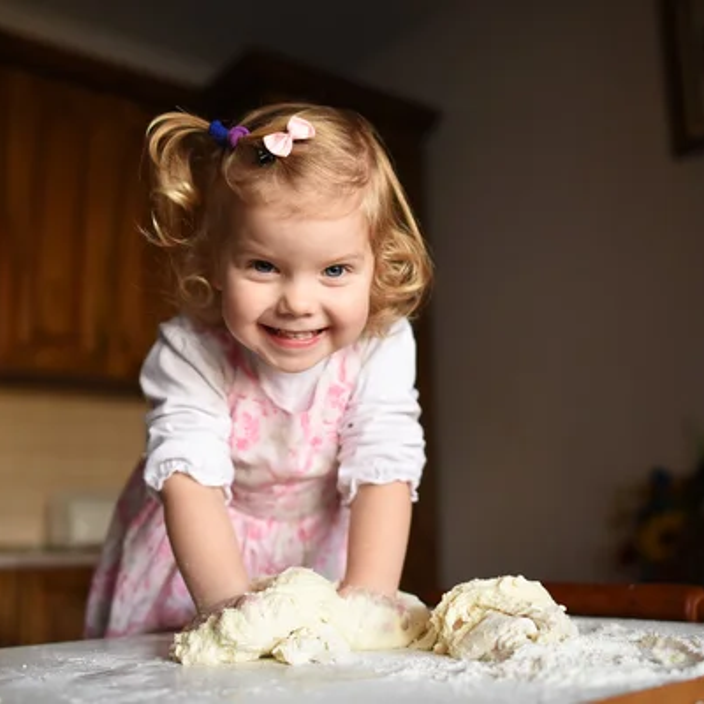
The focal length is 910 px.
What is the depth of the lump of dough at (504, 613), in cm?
65.5
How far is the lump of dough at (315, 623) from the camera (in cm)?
66.3
